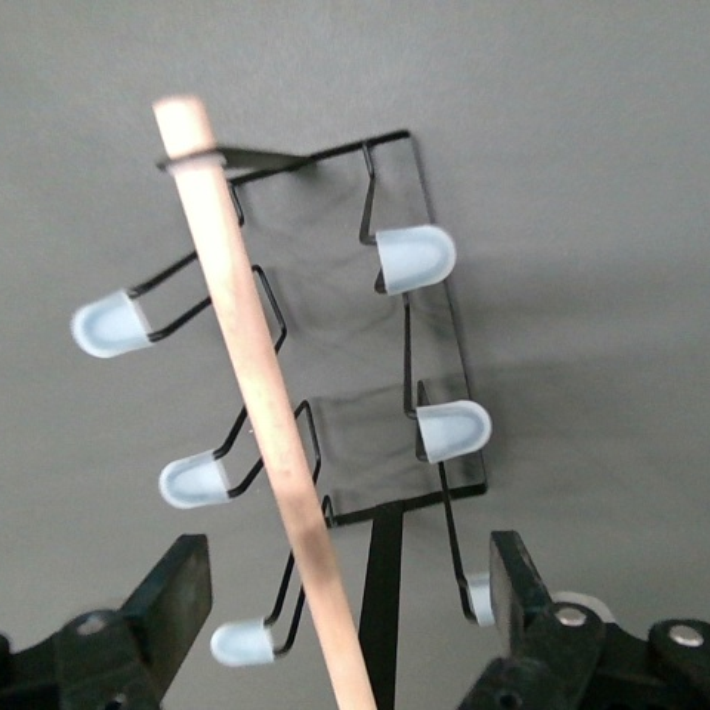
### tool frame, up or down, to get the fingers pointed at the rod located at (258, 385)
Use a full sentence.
To aim directly at the rod located at (258, 385), the end effector must shift, in its own frame, up.

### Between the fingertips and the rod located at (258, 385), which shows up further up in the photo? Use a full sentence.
The rod located at (258, 385) is further up in the photo.

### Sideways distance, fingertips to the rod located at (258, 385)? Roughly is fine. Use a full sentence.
Centering the tool tip on the rod located at (258, 385) calls for a sideways translation of 0.03m to the left.

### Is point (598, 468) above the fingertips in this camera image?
Yes.

